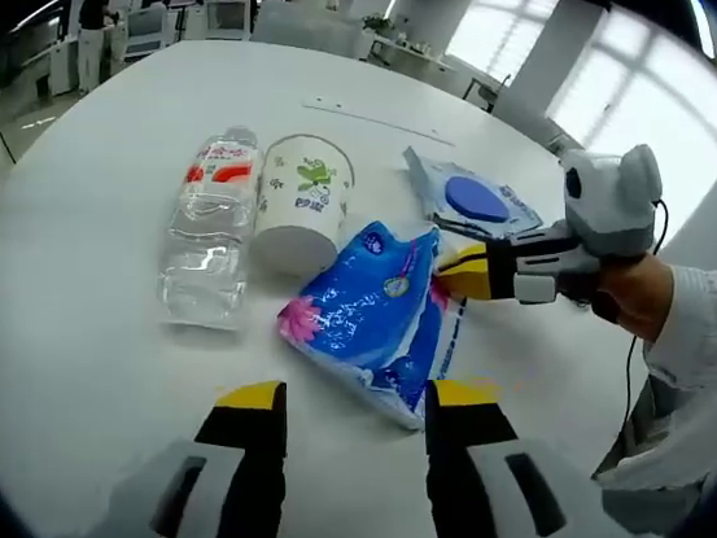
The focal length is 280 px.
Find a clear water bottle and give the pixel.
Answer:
(210, 243)

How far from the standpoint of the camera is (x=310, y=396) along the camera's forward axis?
0.14 metres

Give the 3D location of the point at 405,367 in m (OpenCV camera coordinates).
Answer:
(0.029, 0.060, 0.159)

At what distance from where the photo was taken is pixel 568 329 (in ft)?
0.86

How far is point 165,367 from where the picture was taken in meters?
0.12

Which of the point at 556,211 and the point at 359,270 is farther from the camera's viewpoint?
the point at 556,211

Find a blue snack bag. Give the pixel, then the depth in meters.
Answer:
(372,319), 0.165 meters

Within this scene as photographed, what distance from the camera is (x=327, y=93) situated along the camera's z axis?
42.8 centimetres

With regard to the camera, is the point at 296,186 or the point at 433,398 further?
the point at 296,186

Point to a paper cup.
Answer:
(302,201)

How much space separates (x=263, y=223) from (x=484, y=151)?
56.4 centimetres

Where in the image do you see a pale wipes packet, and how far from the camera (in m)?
[471,205], 0.311 m

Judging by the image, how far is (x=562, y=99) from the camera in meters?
1.73

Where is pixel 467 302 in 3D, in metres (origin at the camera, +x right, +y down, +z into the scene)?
(0.096, 0.030, 0.228)

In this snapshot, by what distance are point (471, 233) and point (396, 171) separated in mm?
118

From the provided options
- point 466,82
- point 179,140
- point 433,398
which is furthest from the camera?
point 466,82

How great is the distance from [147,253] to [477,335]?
10.45 inches

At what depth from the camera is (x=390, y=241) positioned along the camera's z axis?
21.2 centimetres

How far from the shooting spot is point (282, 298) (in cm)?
17.2

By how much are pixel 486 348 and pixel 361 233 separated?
0.464 ft

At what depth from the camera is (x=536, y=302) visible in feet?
0.55
